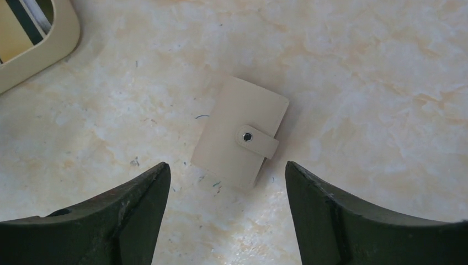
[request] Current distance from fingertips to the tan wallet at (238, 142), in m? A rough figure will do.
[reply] 0.10 m.
